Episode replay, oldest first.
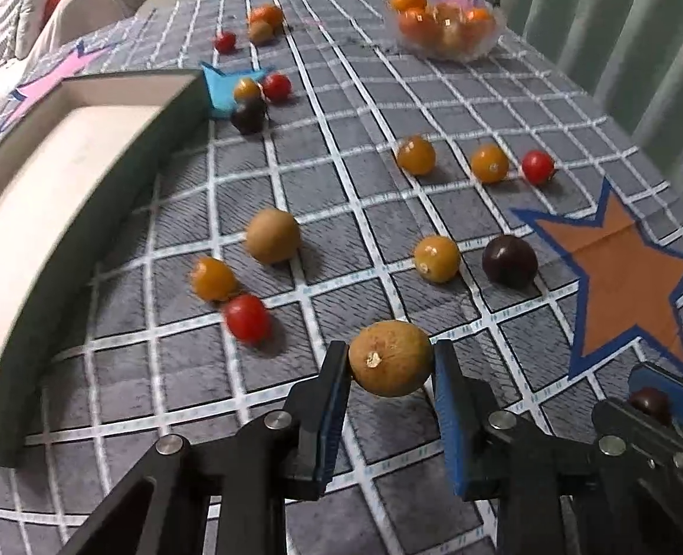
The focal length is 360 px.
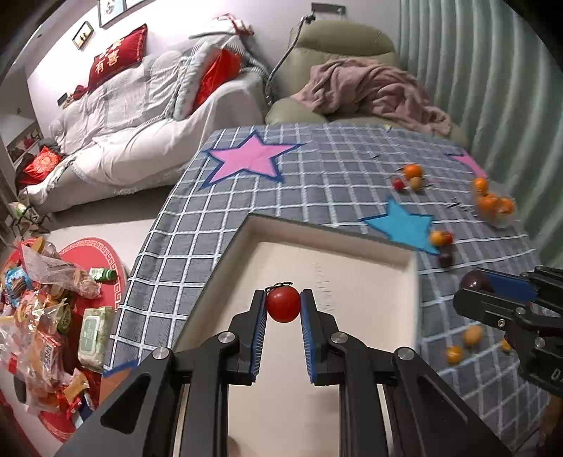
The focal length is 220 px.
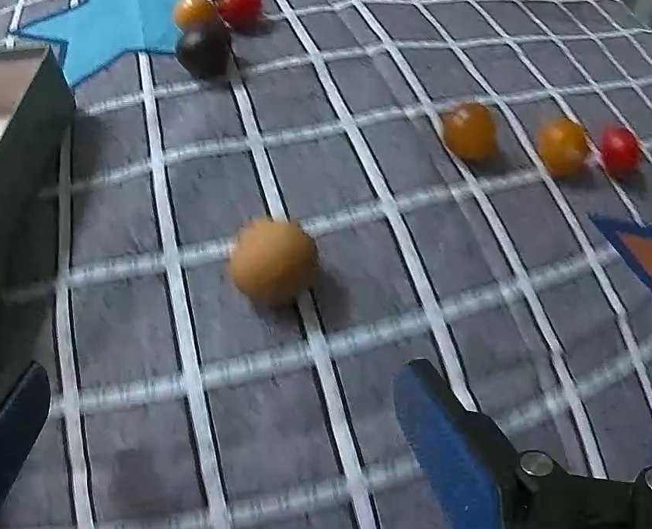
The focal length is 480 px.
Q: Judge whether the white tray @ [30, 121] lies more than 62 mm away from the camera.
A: yes
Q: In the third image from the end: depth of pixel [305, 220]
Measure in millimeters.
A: about 194 mm
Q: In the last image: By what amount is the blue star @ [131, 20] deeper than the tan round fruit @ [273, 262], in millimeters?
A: about 83 mm
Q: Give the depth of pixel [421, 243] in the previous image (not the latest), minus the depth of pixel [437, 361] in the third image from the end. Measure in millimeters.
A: 154 mm
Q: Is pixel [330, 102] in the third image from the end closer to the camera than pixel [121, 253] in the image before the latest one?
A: yes
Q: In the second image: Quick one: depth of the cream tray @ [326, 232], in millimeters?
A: about 243 mm
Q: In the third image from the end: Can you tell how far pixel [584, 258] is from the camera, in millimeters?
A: about 178 mm
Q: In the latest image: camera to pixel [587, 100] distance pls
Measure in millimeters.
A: about 219 mm
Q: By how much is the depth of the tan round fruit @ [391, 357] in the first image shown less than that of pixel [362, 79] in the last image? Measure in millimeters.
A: 99 mm
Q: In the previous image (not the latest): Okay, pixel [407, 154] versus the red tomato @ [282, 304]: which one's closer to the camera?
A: the red tomato @ [282, 304]
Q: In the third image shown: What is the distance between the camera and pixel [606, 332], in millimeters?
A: about 158 mm
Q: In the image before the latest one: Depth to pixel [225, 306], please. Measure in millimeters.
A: about 223 mm
